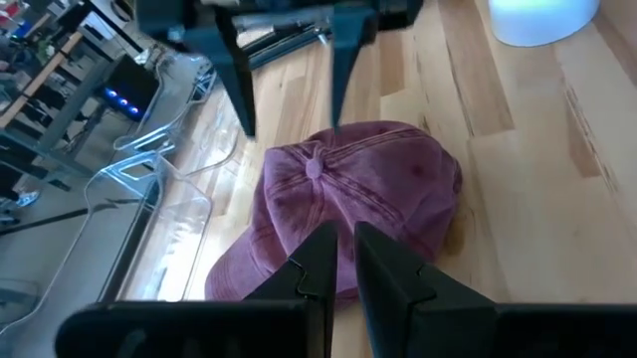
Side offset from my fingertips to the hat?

right by 1.1 inches

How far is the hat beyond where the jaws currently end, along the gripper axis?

5.0 inches

